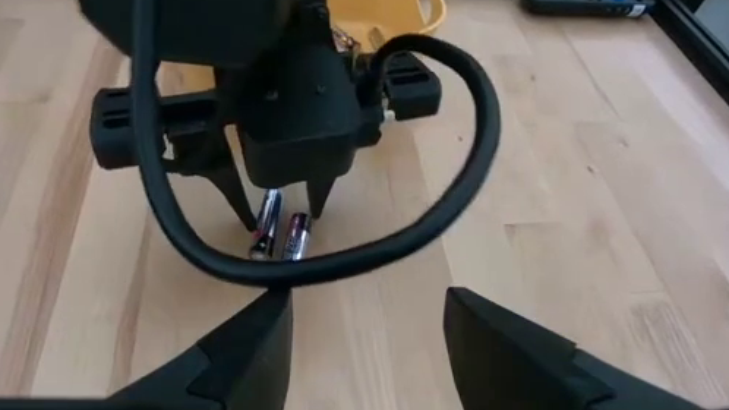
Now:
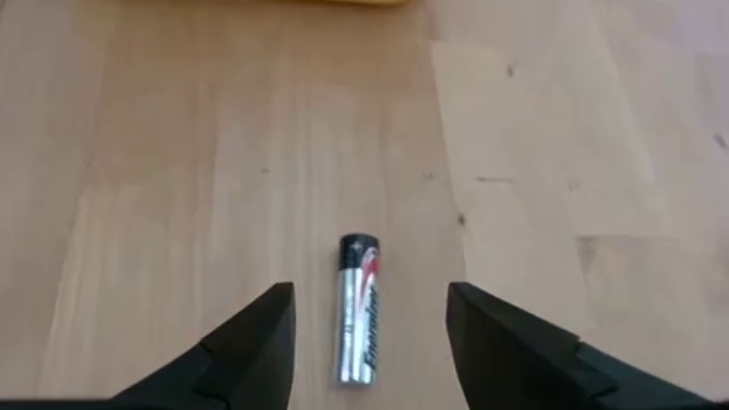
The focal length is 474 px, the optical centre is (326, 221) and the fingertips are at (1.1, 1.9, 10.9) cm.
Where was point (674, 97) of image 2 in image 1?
[560, 147]
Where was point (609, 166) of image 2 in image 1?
[521, 187]
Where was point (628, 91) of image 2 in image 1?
[532, 146]
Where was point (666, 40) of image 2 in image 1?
[555, 115]
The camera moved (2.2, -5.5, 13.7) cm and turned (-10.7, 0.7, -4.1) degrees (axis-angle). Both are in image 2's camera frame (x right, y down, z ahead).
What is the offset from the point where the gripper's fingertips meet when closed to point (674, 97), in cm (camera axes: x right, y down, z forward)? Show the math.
In image 1: (560, 147)
Lens distortion: small
Without the rotation = (560, 147) rotated by (10.7, -0.7, 4.1) degrees = (571, 71)
Shift in x = 571 - 674 = -103 px
Pixels from centre = 571 - 326 = 245 px
Depth = (focal length * move right - pixels from centre * move ahead) / shift = (474 * 2.2 - 245 * 13.7) / (-103) = (1042.8 - 3356.5) / (-103) = -2313.7 / (-103) = 22.5 cm
Right of the camera: about 16.7 cm
Down from the camera: about -6.0 cm
Offset = (right, down, depth) - fingertips = (16.7, -6.0, 22.5) - (1.1, 1.9, 10.9) = (15.6, -7.9, 11.6) cm
Is that point where the fingertips would close? no
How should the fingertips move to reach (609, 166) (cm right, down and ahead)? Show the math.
In image 1: (521, 187)
Lens distortion: small
Without the rotation = (521, 187) rotated by (10.7, -0.7, 4.1) degrees = (525, 111)
Shift in x = 525 - 609 = -84 px
Pixels from centre = 525 - 326 = 199 px
Depth = (focal length * move right - pixels from centre * move ahead) / shift = (474 * 2.2 - 199 * 13.7) / (-84) = (1042.8 - 2726.3) / (-84) = -1683.5 / (-84) = 20.0 cm
Right of the camera = (x - centre x) * depth / focal length = (609 - 326) * 20.0 / 474 = 11.9 cm
Down from the camera = (y - centre y) * depth / focal length = (166 - 221) * 20.0 / 474 = -2.3 cm
Offset = (right, down, depth) - fingertips = (11.9, -2.3, 20.0) - (1.1, 1.9, 10.9) = (10.8, -4.2, 9.1) cm
Is that point where the fingertips would close? no
